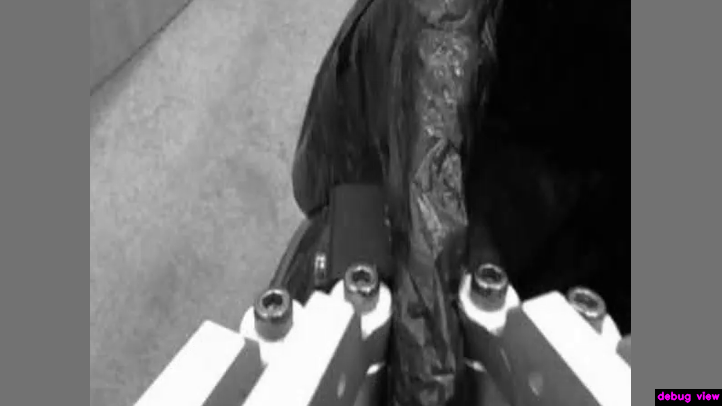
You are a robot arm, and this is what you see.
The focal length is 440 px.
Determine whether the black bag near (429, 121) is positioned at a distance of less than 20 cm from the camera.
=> Yes
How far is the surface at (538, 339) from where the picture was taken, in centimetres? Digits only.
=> 7.9
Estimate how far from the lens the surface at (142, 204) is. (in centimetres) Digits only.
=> 51.7
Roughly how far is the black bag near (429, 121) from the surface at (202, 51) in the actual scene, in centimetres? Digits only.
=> 62.7
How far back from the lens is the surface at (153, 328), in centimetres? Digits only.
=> 45.6
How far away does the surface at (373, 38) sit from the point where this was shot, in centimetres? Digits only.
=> 14.3
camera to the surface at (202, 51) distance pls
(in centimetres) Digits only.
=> 65.3
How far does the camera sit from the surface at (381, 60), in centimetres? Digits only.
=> 13.5
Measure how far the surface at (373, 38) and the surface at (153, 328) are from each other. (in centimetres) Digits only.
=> 40.4
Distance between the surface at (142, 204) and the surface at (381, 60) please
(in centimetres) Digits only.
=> 46.4
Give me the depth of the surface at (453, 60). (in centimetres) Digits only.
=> 10.3
